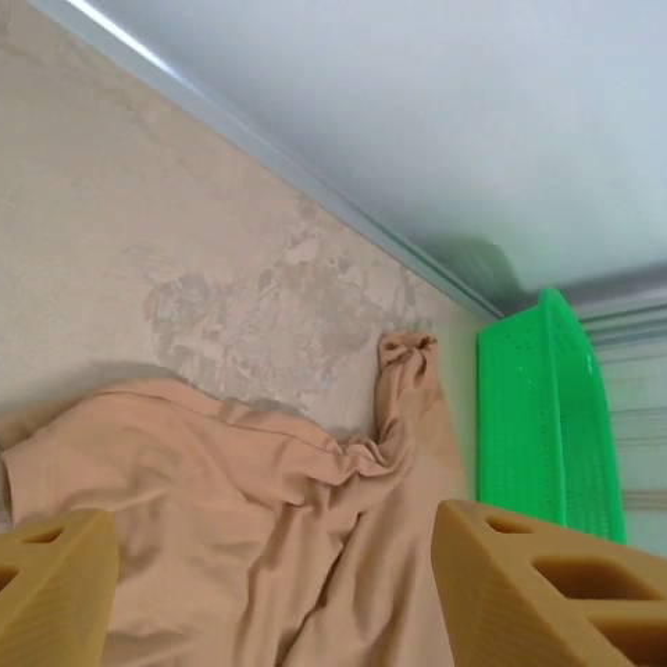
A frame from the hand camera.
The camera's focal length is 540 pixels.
> How distant is the tan cloth seen at [275, 541] from the gripper fingertips? Tell me briefly.
Around 282 mm, I'd say.
